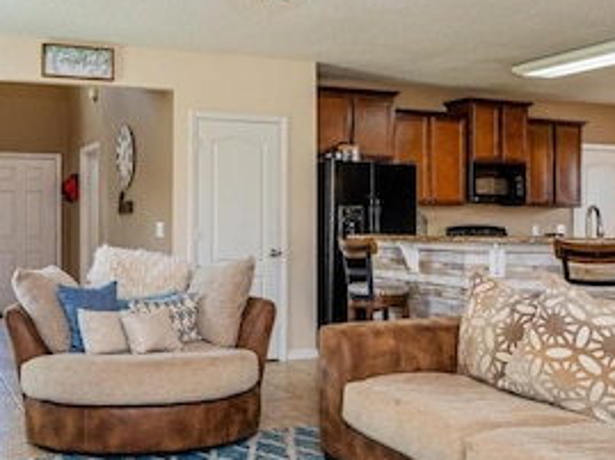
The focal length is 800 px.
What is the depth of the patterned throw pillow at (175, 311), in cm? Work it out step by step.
Edges: (123, 309), (198, 309)
Physical size ≈ 39.2 cm
Size in the image = 198 - 123 = 75 px
Distance from the camera = focal length × physical size / size in the image = 800 × 39.2 / 75 = 418.1 cm
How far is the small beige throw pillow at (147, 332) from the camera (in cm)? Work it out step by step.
Edges: (124, 332), (178, 332)
Physical size ≈ 26.7 cm
Size in the image = 178 - 124 = 54 px
Distance from the camera = focal length × physical size / size in the image = 800 × 26.7 / 54 = 395.6 cm
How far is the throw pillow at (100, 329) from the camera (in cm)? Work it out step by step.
Edges: (79, 332), (125, 332)
Physical size ≈ 22.5 cm
Size in the image = 125 - 79 = 46 px
Distance from the camera = focal length × physical size / size in the image = 800 × 22.5 / 46 = 391.3 cm
